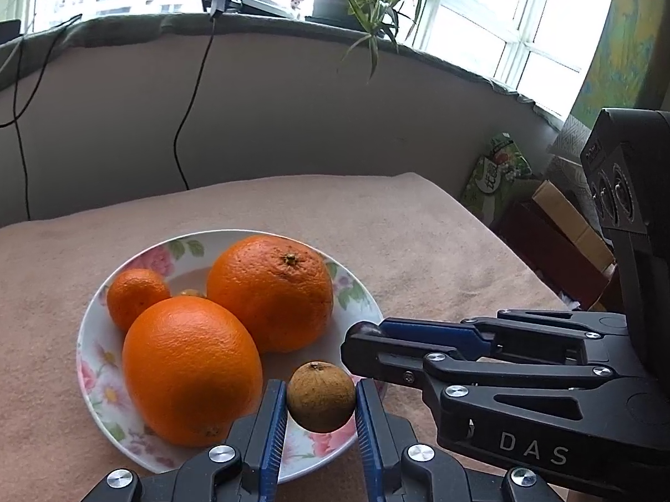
Need depth of the small mandarin from the camera. (Unit: centimetres) Answer in a sentence.
From the lens, the small mandarin is about 16 cm away.
Given the floral plate and the brown longan, return the one farther from the camera. Answer in a sentence.
Checking the floral plate against the brown longan, the farther from the camera turns out to be the floral plate.
